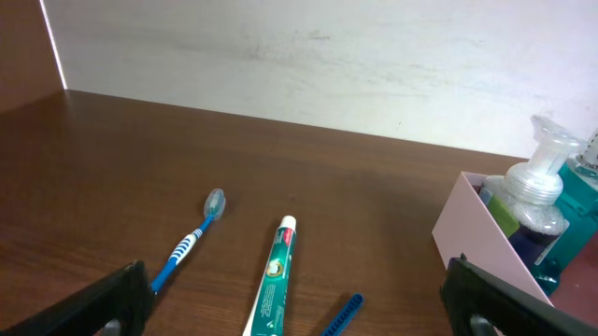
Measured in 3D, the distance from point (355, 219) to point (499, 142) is 0.413 meters.
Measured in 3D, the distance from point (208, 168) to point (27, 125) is 0.320 meters.
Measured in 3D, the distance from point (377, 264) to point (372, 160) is 0.241 meters.
